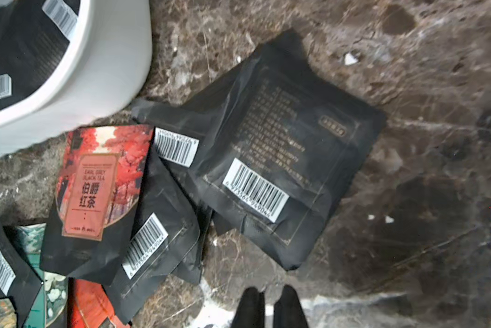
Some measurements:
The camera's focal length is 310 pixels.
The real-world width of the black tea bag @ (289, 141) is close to three inches.
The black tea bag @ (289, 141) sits seven inches from the camera.
